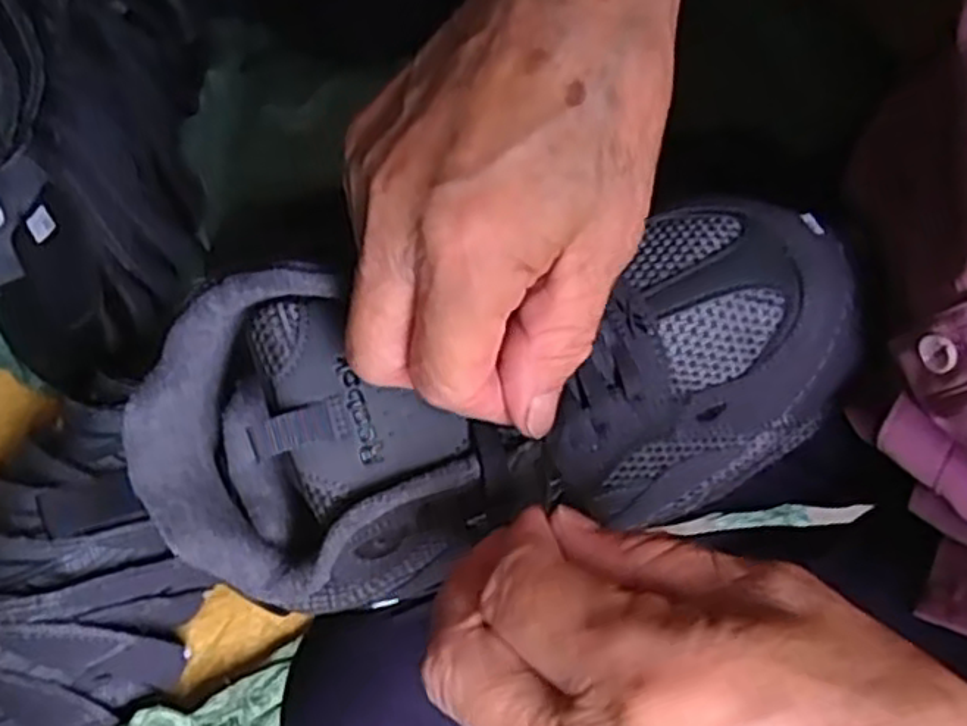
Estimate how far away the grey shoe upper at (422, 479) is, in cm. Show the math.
Edge pixels: (37, 495), (860, 362)
True span ≈ 28.2 cm
Span in pixels = √((860 - 37)² + (495 - 362)²) = 834 px
Focal length ≈ 890 px
Distance from the camera = focal length × true span / span in pixels = 890 × 28.2 / 834 = 30.1 cm
